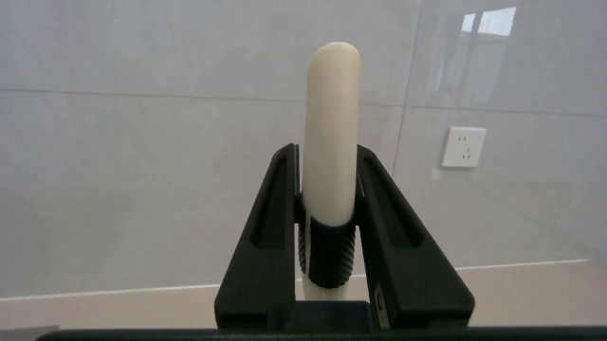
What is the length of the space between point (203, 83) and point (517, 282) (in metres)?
0.830

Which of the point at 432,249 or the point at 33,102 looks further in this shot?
the point at 33,102

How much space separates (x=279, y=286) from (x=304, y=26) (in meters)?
0.510

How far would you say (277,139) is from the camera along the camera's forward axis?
1.823 feet

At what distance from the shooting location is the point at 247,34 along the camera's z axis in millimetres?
487

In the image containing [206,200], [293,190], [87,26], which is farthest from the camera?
[206,200]

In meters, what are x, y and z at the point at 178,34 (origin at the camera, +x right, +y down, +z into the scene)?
(-0.187, -0.212, 0.465)

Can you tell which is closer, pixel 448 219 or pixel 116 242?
pixel 116 242

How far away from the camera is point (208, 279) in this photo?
0.613 m

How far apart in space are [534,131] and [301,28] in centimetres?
57.0

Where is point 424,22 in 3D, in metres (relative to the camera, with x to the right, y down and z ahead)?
(0.209, -0.266, 0.537)

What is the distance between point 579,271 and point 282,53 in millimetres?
924

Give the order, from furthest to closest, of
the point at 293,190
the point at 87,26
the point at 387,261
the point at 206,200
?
the point at 206,200
the point at 87,26
the point at 293,190
the point at 387,261

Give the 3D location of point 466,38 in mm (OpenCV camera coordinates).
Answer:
(297, -252, 567)

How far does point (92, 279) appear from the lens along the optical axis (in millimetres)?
558

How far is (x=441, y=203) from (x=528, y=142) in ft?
0.796

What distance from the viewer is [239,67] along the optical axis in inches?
19.71

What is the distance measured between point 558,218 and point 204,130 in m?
0.903

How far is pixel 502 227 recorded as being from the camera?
77.1 centimetres

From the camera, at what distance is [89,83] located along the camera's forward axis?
18.13 inches

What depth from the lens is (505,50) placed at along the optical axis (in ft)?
1.958

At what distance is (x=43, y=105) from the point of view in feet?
1.498

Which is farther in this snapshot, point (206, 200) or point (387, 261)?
point (206, 200)
